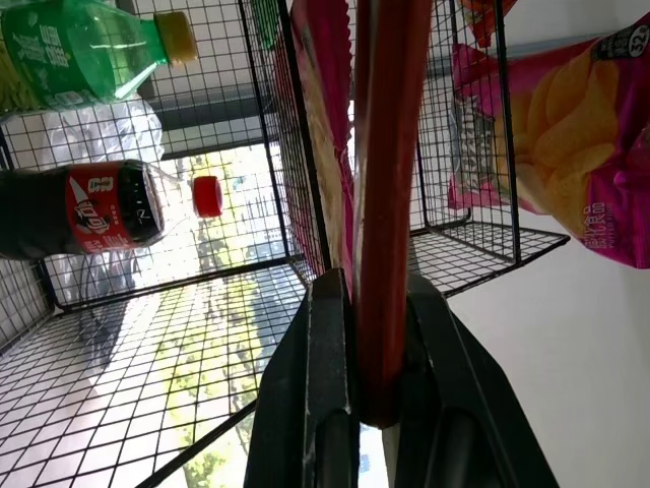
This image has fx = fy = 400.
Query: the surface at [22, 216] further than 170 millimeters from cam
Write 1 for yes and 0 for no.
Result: 1
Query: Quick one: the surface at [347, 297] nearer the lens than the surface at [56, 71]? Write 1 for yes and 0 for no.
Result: 1
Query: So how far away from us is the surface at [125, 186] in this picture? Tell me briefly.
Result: 239 millimeters, roughly.
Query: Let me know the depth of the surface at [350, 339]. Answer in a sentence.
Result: The surface at [350, 339] sits about 72 millimeters away.
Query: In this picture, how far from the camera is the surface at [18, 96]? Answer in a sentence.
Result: The camera is 220 millimeters from the surface at [18, 96].
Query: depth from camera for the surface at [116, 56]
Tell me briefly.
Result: Maybe 226 millimeters.
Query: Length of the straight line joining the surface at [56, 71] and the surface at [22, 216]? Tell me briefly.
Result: approx 86 millimeters
